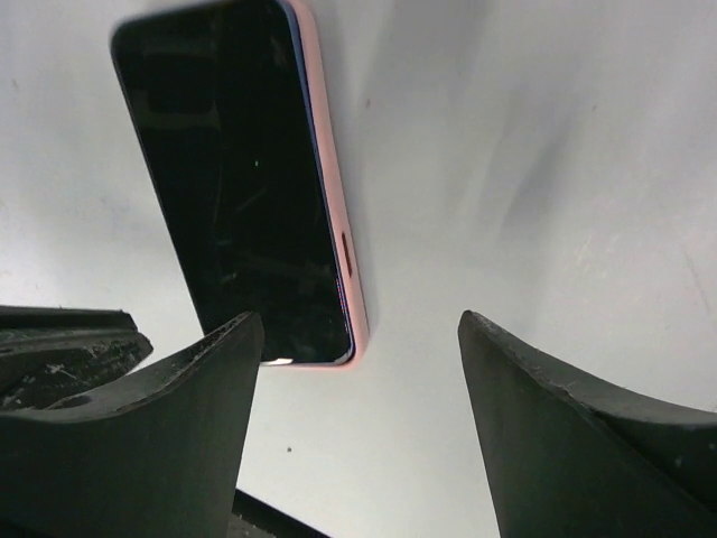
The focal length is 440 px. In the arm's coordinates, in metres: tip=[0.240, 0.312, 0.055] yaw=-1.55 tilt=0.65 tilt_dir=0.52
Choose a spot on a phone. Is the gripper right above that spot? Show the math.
Phone: pixel (222, 77)
Going straight down, the gripper lands at: (394, 276)
Error right in the image ≈ -0.058 m
Error up in the image ≈ 0.077 m
Image right, in the arm's axes = (cos(yaw), sin(yaw)) = (cos(-1.55), sin(-1.55)) = (0.021, -1.000)
Image up, in the arm's axes = (-sin(yaw), cos(yaw)) = (1.000, 0.021)
Move = error right × image right + error up × image up = -0.058 × (0.021, -1.000) + 0.077 × (1.000, 0.021) = (0.076, 0.060) m
Target = tip + move = (0.240, 0.312) + (0.076, 0.060) = (0.316, 0.372) m
Distance to move = √(0.076² + 0.060²) = 0.097 m
Lined up (within 0.02 m)? 0.097 ≥ 0.02, so no
